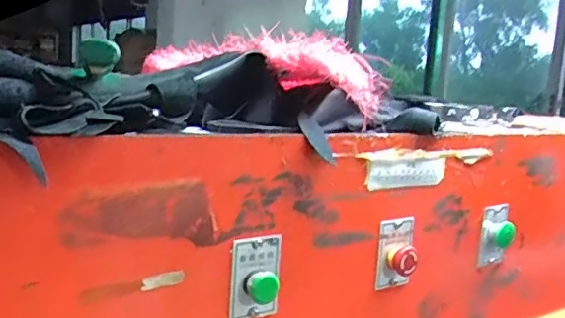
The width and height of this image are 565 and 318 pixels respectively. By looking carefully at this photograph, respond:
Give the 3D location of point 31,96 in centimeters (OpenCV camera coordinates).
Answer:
(-23.7, -5.9, 53.5)

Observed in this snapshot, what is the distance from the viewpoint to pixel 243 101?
26.22 inches

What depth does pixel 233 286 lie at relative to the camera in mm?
594

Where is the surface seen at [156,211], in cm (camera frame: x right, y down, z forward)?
(-11.9, 5.0, 53.5)

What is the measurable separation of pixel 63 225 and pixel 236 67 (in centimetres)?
26.7

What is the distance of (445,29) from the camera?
244.9cm

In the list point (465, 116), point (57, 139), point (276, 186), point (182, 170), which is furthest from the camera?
point (465, 116)

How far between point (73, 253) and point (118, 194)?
6.3 cm

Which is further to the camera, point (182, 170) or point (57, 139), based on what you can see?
point (182, 170)

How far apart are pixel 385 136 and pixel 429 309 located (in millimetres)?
323

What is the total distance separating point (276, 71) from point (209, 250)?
0.688 feet

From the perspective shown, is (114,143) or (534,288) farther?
(534,288)

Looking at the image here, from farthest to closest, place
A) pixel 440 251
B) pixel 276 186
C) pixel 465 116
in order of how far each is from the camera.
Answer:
1. pixel 465 116
2. pixel 440 251
3. pixel 276 186

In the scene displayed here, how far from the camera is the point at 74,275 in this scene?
1.632ft

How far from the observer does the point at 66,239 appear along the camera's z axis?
481mm

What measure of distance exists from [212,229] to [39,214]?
6.59 inches

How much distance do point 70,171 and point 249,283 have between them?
0.724ft

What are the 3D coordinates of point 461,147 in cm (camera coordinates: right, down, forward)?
(25.1, -1.6, 79.6)

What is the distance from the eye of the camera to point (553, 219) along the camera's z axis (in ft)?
3.41

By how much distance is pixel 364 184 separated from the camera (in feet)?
2.22

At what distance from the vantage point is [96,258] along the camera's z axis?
0.50 metres

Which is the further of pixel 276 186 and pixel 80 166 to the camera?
pixel 276 186

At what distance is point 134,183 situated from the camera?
51.6 cm
